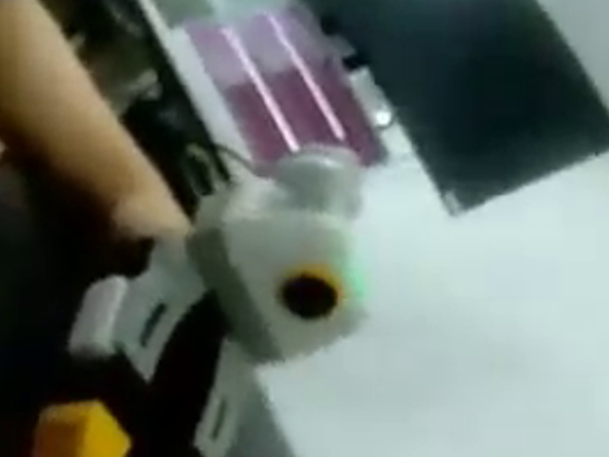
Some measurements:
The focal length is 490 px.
State how much farther from the camera pixel (502,331) is than pixel (196,292). [cm] Round it. Digits only. Answer: 78
Pixel (184,1) vs pixel (375,70), which is nearer the lens? Answer: pixel (375,70)
Depth of pixel (483,368) from the viewer in cm? Round it. Digits only. Answer: 91
What depth would a depth sensor at the camera report for pixel (265,322) in cm? Round it. Digits only. Answer: 20
From the camera, how far is pixel (355,288) in cm? Round it. Digits only. Answer: 20
What is the Euclidean distance between pixel (375,70) and pixel (196,292) in cm? Round it. Digits only. Answer: 66
